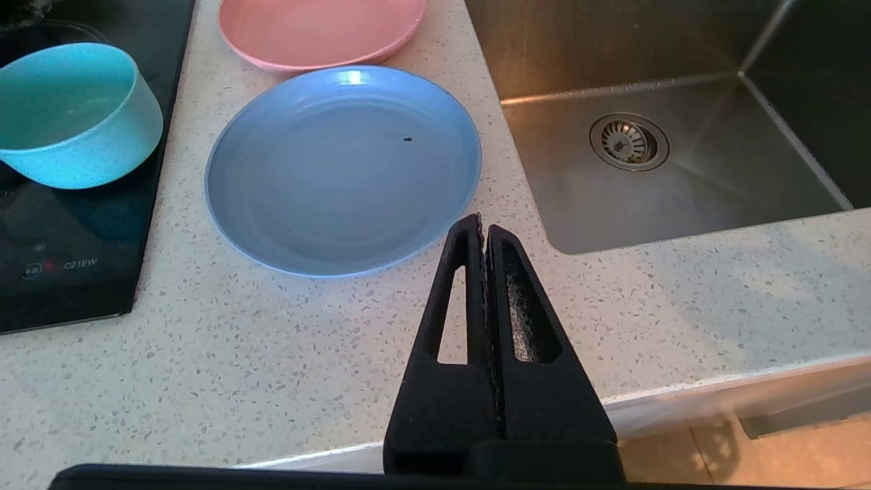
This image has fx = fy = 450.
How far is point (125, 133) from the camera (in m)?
0.316
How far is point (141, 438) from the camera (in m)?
0.260
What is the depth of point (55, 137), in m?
0.352
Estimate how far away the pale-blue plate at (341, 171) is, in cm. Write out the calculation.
True span ≈ 19.8 cm
Edge pixels: (209, 210), (477, 133)
Apparent span = √((477 - 209)² + (210 - 133)²) = 279 px
Distance from the camera = focal length × true span / apparent span = 450 × 19.8 / 279 = 31.9 cm
